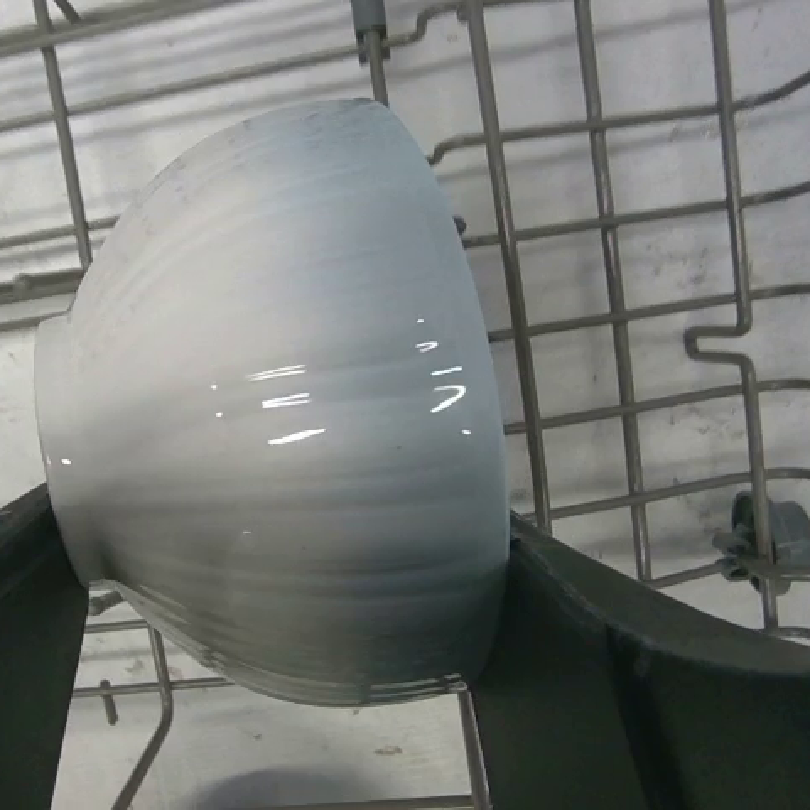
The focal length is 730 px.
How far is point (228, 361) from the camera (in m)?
0.103
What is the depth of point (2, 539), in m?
0.105
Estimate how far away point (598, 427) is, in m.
0.270
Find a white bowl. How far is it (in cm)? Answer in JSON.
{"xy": [269, 409], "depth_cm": 10.0}
